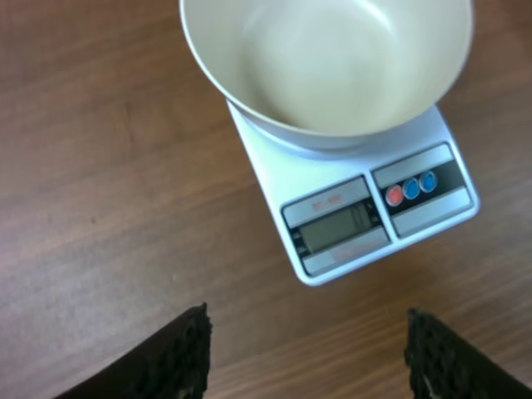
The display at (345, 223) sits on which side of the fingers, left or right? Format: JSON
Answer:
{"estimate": "right"}
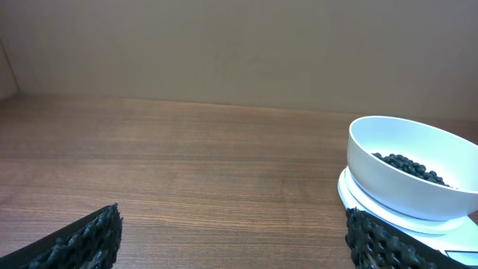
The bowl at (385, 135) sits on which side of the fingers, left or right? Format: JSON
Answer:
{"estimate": "right"}
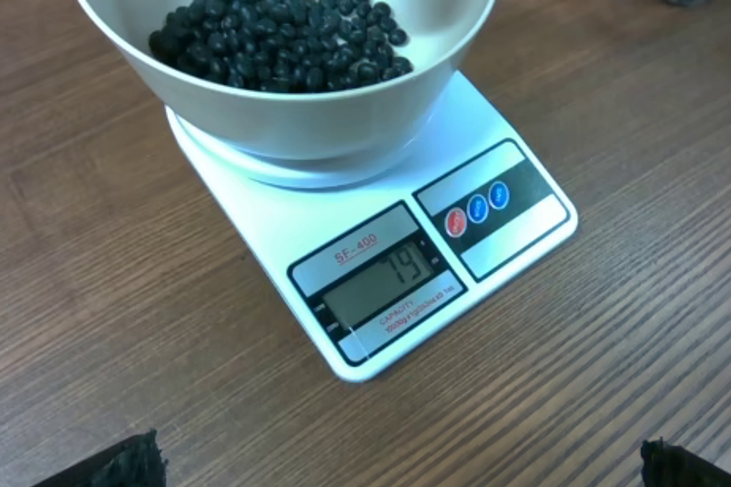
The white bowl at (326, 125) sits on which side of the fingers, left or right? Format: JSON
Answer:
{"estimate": "left"}
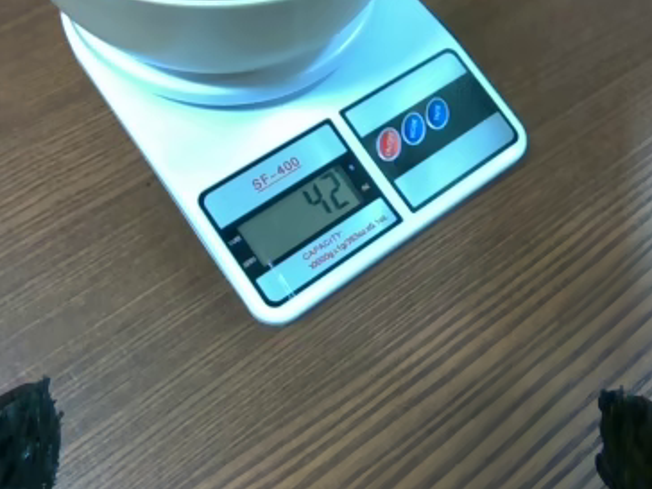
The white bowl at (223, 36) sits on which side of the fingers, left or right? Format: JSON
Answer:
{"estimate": "left"}
